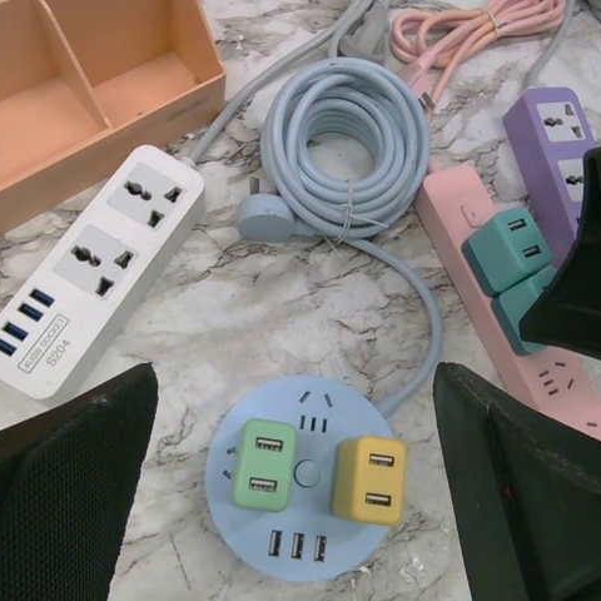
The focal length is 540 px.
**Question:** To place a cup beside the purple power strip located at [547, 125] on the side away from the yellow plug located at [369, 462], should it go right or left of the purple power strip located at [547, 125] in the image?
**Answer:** Right.

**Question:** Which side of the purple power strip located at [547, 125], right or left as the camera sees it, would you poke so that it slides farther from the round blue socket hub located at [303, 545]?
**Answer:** Left.

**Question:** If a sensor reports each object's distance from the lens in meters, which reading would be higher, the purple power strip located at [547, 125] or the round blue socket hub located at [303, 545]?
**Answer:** The purple power strip.

